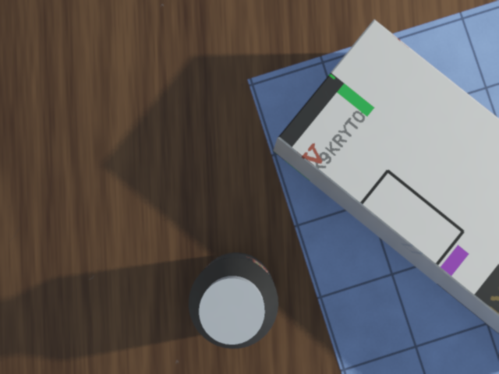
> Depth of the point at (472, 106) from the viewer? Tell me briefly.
12.8 inches, roughly.
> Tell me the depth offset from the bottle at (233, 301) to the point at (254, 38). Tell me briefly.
By about 3.9 inches.
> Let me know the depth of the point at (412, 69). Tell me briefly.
Approximately 12.9 inches.
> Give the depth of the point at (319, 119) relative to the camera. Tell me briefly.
Depth: 12.8 inches.
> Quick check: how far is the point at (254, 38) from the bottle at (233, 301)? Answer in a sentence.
I'd say 6.9 inches.
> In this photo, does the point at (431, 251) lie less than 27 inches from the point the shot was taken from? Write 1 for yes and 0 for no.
1
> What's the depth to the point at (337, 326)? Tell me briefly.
Estimated at 15.1 inches.
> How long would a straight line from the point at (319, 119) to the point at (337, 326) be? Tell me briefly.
Straight line: 5.2 inches.
